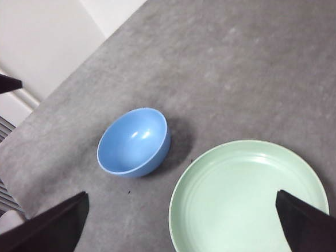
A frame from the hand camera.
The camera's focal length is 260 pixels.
### Relative to where the hand is now, is the bowl at pixel x=133, y=143 left or right? Tell me briefly.
Should be left.

### What's the move from fingertips to the plate at pixel x=247, y=209, per gripper axis? Answer in a sentence.
You'd move 86 mm right, 144 mm down and 183 mm forward.

### Approach-axis distance from fingertips to the bowl at pixel x=133, y=143, please. Tell me briefly.
Approximately 356 mm.

